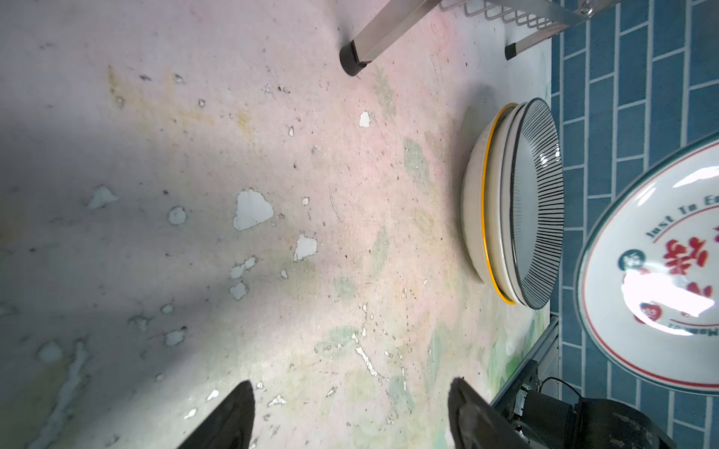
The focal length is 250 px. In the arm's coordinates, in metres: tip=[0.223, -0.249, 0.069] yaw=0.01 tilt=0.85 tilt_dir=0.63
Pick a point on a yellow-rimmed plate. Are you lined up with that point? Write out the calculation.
Yellow-rimmed plate: pixel (476, 195)
Going straight down, the gripper lands at: (282, 339)
Error right in the image: about 0.169 m
Error up in the image: about 0.085 m
Image right, in the arm's axes = (cos(yaw), sin(yaw)) = (cos(0.01), sin(0.01)) = (1.000, 0.010)
Image up, in the arm's axes = (-sin(yaw), cos(yaw)) = (-0.010, 1.000)
Move = error right * image right + error up * image up = 0.169 * (1.000, 0.010) + 0.085 * (-0.010, 1.000) = (0.168, 0.087) m
New position = tip + move = (0.223, -0.249) + (0.168, 0.087) = (0.391, -0.162) m
Distance to move = sqrt(0.168^2 + 0.087^2) = 0.189 m
Lined up (within 0.02 m)? 0.189 >= 0.02, so no
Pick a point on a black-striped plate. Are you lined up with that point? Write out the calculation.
Black-striped plate: pixel (536, 202)
Going straight down, the gripper lands at: (282, 339)
Error right in the image: about 0.341 m
Error up in the image: about 0.093 m
Image right, in the arm's axes = (cos(yaw), sin(yaw)) = (cos(0.01), sin(0.01)) = (1.000, 0.010)
Image up, in the arm's axes = (-sin(yaw), cos(yaw)) = (-0.010, 1.000)
Move = error right * image right + error up * image up = 0.341 * (1.000, 0.010) + 0.093 * (-0.010, 1.000) = (0.340, 0.096) m
New position = tip + move = (0.223, -0.249) + (0.340, 0.096) = (0.563, -0.153) m
Distance to move = sqrt(0.340^2 + 0.096^2) = 0.353 m
Lined up (within 0.02 m)? 0.353 >= 0.02, so no
